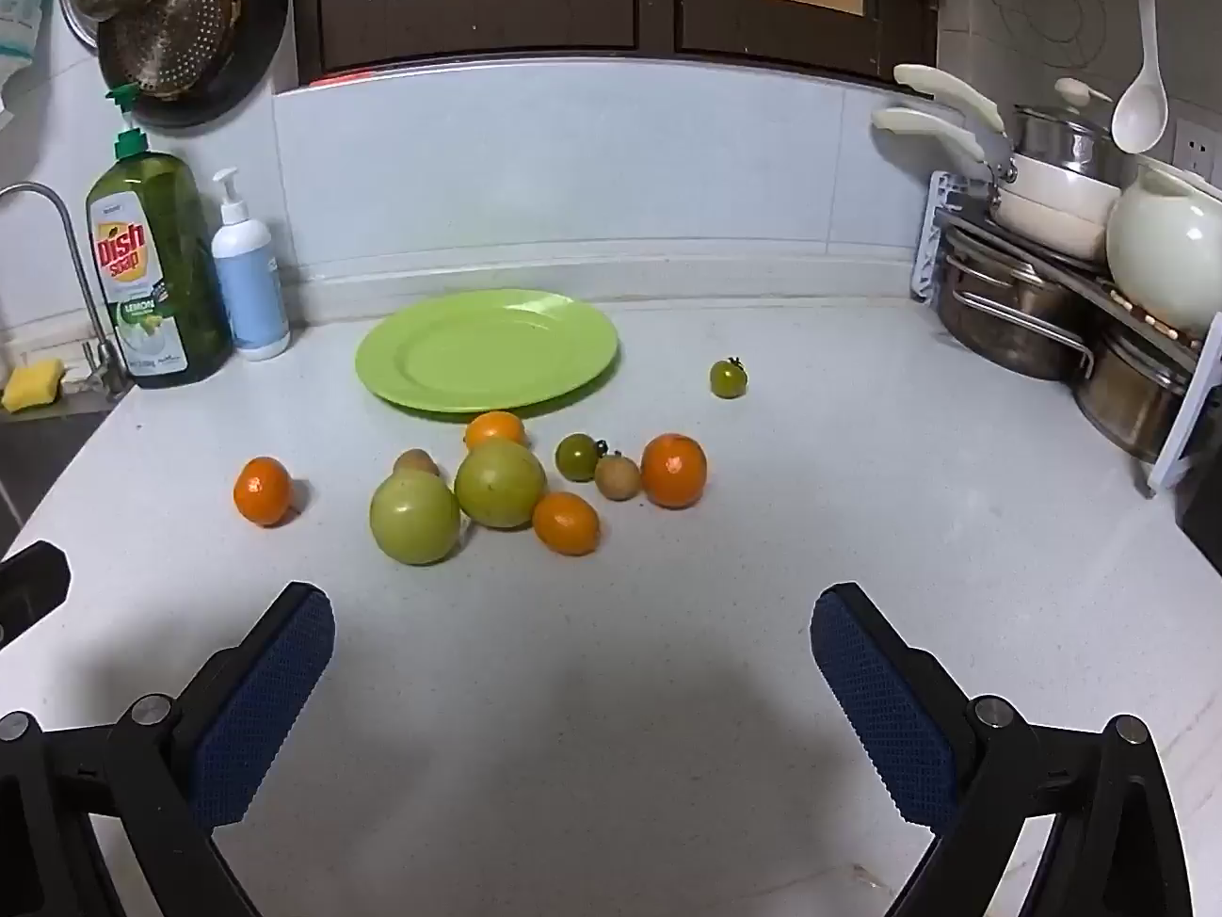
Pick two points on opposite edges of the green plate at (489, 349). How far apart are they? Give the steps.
Physical size ~ 21.6 cm
Opposite edges: (356, 366), (616, 335)
Size in pixels = sqrt((616 - 356)**2 + (366 - 335)**2) = 262 px
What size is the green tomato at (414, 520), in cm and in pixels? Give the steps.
Physical size ~ 4.9 cm
Opposite edges: (414, 468), (414, 564)
Size in pixels = 564 - 468 = 96 px
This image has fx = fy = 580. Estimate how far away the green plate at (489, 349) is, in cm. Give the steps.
Depth = focal length * physical size / size in pixels = 580 * 21.6 / 262 = 47.8 cm
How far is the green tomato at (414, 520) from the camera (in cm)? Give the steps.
Depth = focal length * physical size / size in pixels = 580 * 4.9 / 96 = 29.6 cm
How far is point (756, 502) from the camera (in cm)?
33.5
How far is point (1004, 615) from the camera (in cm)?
24.3
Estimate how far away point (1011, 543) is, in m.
0.286
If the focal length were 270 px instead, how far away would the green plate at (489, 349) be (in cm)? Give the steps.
Depth = focal length * physical size / size in pixels = 270 * 21.6 / 262 = 22.3 cm
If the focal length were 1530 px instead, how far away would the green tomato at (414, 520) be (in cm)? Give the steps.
Depth = focal length * physical size / size in pixels = 1530 * 4.9 / 96 = 78.1 cm
